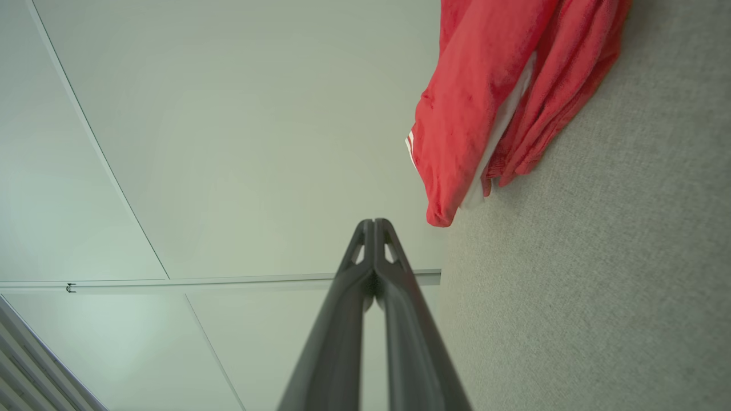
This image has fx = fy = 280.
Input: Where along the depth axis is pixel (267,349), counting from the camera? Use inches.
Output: 44.1 inches
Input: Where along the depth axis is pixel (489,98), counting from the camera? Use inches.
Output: 6.4 inches
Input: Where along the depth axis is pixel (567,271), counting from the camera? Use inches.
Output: 6.6 inches
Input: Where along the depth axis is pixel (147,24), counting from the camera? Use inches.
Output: 22.3 inches
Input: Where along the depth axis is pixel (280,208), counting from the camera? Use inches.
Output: 31.4 inches
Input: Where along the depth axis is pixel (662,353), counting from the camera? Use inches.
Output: 4.7 inches
